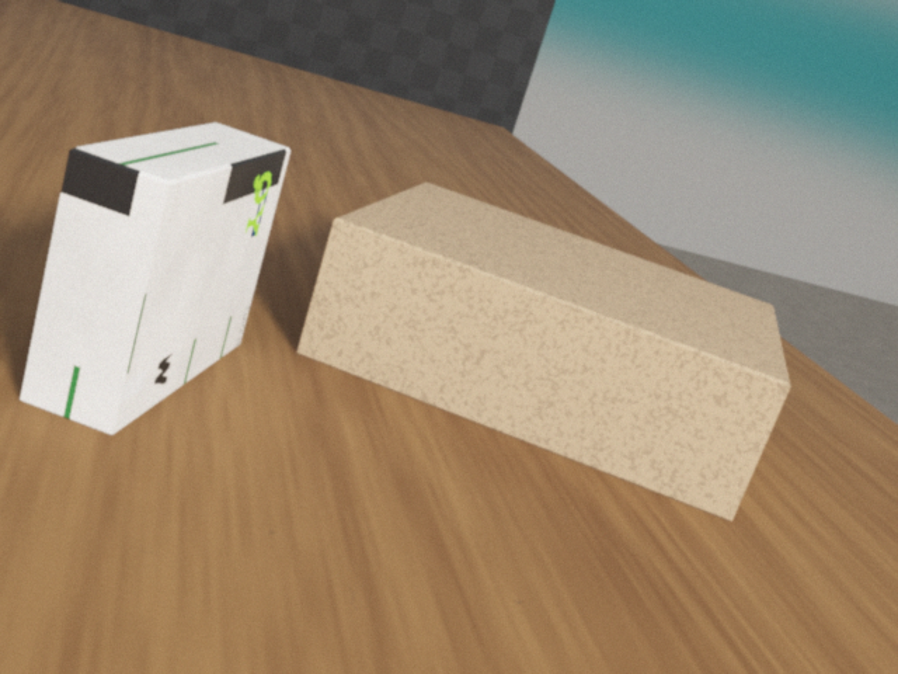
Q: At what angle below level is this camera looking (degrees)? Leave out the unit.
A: 18
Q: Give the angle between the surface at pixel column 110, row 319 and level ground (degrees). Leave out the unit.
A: 90
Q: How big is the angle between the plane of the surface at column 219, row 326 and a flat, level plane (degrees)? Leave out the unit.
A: 90
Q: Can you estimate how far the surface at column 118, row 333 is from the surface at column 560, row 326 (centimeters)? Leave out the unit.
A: 13.7
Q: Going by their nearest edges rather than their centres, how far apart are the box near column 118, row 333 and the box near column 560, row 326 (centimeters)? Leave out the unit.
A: 1.9
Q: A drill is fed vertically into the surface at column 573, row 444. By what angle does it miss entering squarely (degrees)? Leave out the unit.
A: 90
